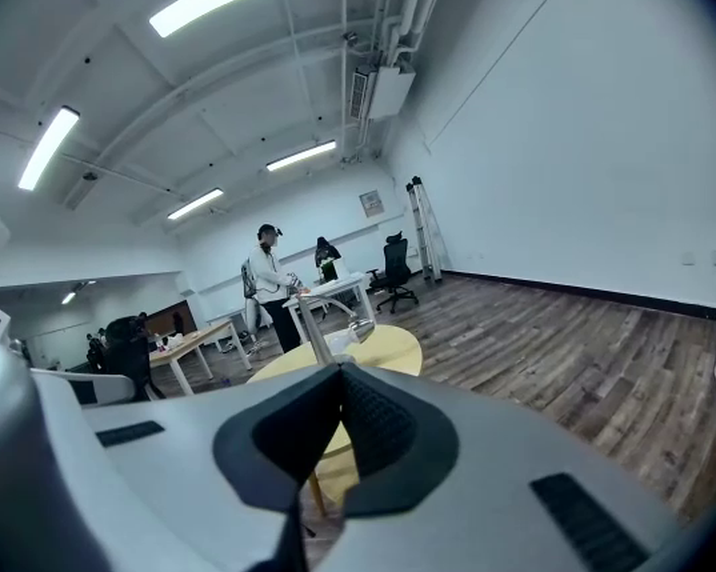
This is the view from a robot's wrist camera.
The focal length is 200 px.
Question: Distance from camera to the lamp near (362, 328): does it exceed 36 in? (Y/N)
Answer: N.

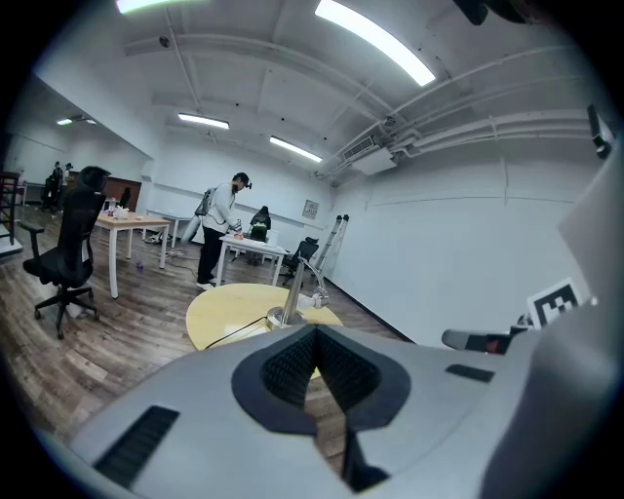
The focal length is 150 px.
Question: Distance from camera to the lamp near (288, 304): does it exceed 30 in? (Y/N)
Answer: N.

